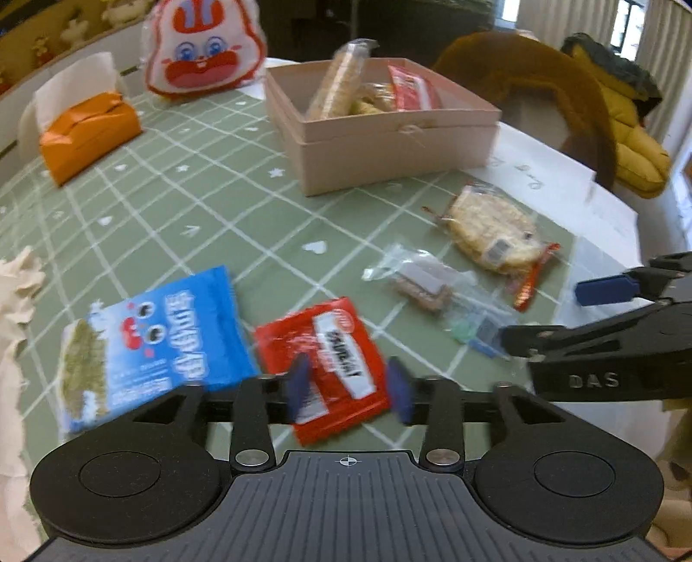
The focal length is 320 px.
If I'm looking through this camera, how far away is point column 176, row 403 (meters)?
0.081 meters.
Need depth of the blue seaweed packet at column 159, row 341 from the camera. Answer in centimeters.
Somewhere near 16.3 centimeters.
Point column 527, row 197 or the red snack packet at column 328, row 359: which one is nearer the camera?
I'd say the red snack packet at column 328, row 359.
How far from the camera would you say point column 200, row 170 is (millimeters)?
That's 292 millimeters.
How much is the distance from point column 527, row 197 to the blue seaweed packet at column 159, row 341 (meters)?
The distance is about 0.331 meters.
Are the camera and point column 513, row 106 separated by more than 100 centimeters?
no
